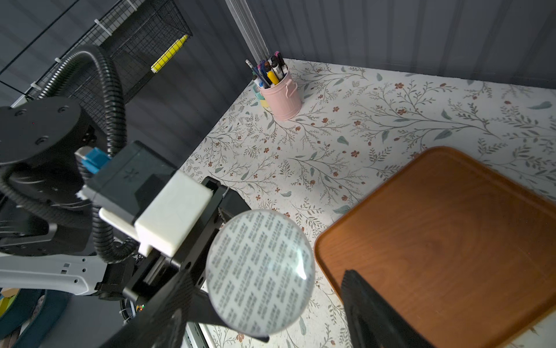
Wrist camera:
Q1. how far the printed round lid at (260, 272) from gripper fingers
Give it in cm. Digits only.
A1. 0.7

